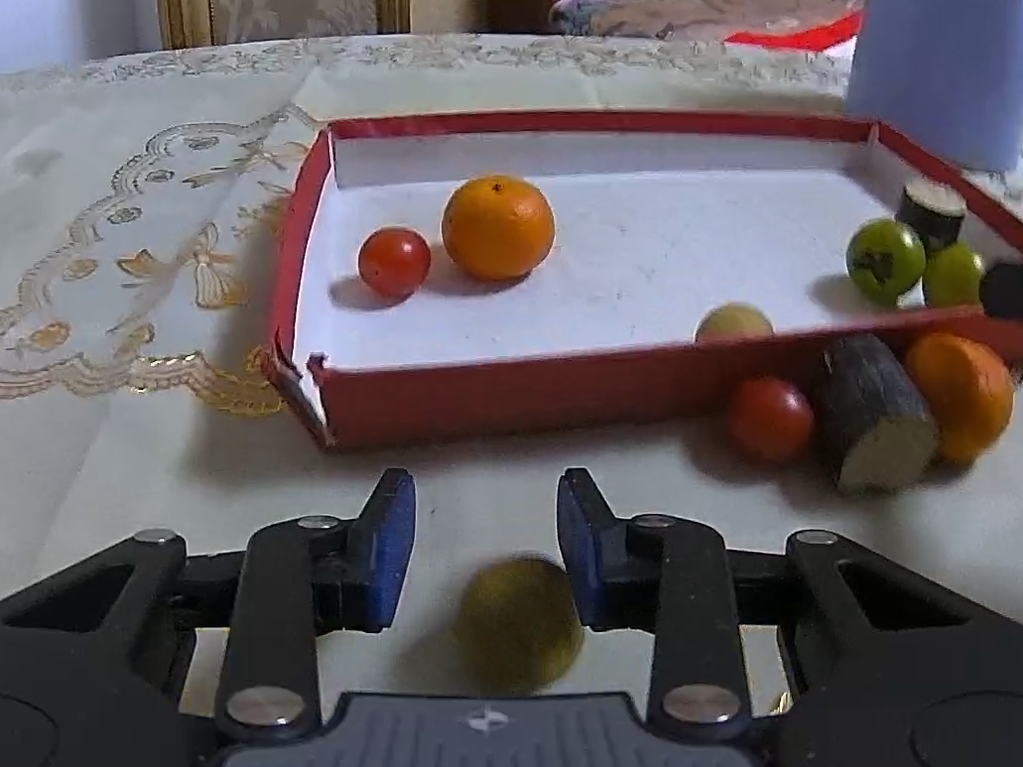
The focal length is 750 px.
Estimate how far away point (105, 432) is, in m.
0.207
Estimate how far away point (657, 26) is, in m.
1.117
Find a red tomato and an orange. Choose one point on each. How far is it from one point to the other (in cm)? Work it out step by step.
Red tomato: at (395, 255), depth ≈ 26.7 cm
Orange: at (494, 219), depth ≈ 27.3 cm
Gap across the image ≈ 3.8 cm
Depth gap = 27.3 - 26.7 = 0.6 cm
Total distance = sqrt(gap across the image^2 + depth gap^2) = sqrt(3.8^2 + 0.6^2) = 3.8 cm
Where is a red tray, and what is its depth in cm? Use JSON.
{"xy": [682, 215], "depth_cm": 34.1}
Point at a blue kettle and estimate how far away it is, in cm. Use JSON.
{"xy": [952, 63], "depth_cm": 41.5}
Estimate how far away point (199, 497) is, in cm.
19.0
